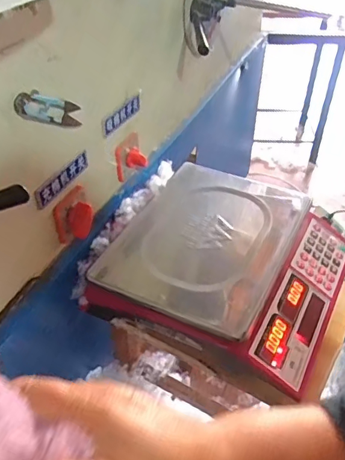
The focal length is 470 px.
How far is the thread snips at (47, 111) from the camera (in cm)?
52.4
